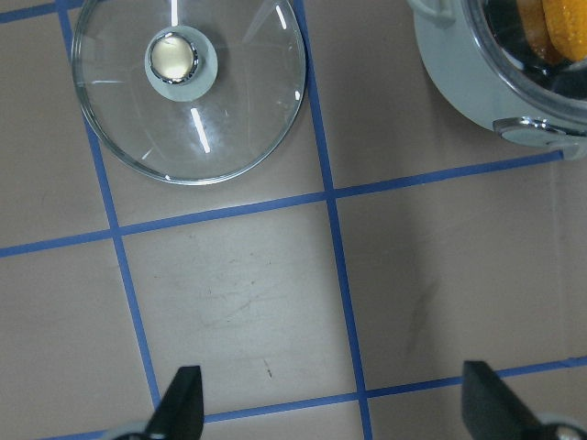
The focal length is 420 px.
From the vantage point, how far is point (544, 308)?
475 millimetres

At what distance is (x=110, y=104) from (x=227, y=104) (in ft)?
0.408

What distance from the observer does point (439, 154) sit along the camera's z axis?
0.450 metres

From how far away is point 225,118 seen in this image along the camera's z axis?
1.469 feet

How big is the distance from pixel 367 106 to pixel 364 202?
100mm

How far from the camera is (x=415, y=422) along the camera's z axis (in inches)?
19.68

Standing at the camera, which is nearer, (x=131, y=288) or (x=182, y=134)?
(x=182, y=134)

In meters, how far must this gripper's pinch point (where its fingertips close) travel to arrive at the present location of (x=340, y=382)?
0.361

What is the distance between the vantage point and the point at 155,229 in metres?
0.469

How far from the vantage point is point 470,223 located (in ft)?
1.511

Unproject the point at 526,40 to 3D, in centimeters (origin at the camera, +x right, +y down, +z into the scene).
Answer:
(20.7, -16.1, 38.2)

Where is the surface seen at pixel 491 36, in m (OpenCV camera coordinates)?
(0.139, -0.131, 0.303)

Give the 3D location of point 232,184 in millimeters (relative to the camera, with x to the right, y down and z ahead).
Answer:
(-71, -38, 460)

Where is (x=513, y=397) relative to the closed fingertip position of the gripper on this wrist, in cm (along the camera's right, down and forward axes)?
(4.9, -0.8, -4.1)

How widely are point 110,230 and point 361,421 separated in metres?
0.364

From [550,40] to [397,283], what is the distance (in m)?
0.277

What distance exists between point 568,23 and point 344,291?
1.069ft

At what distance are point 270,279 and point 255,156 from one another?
137mm

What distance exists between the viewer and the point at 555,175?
45.0 cm

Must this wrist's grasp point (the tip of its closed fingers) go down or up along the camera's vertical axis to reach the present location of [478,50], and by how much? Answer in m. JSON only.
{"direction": "up", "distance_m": 0.180}

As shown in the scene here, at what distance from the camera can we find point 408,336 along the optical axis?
1.585ft

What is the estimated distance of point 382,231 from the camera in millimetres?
464

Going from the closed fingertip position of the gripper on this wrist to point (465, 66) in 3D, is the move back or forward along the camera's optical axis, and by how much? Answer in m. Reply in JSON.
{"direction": "forward", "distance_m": 0.176}

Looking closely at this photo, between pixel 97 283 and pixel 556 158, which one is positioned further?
pixel 97 283

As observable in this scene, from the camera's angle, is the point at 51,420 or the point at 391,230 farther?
the point at 51,420
